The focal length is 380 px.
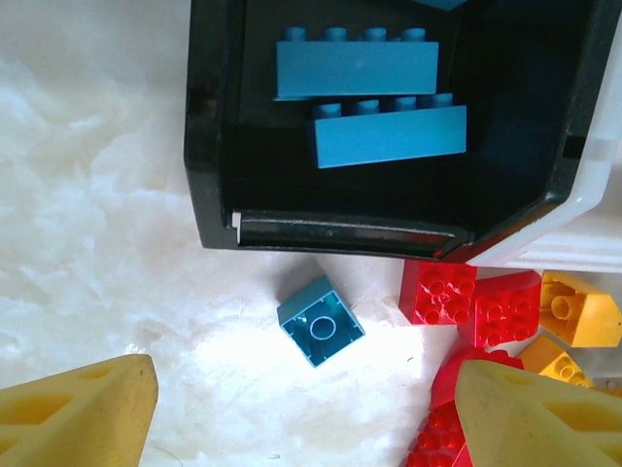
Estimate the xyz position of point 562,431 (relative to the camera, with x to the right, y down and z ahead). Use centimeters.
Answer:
(4.1, 3.1, 6.0)

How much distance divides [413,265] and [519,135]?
83 millimetres

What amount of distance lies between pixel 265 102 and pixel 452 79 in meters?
0.088

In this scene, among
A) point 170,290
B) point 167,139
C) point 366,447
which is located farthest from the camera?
point 366,447

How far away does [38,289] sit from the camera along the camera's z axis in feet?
0.608

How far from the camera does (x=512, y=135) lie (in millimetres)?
139

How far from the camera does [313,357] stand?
193mm

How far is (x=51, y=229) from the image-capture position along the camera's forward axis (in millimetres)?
178

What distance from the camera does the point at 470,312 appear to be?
207 millimetres

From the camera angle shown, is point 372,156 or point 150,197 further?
point 150,197

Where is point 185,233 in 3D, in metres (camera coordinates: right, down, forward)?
(-0.059, -0.002, 0.188)

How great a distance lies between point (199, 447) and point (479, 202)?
0.203 metres

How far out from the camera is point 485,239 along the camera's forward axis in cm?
15.2

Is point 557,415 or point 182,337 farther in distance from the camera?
point 182,337

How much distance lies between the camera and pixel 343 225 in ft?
0.500

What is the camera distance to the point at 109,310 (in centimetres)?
19.3

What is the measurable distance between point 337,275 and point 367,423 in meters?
0.102

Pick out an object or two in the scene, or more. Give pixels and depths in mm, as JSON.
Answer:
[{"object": "small blue brick", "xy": [321, 321], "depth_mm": 193}]
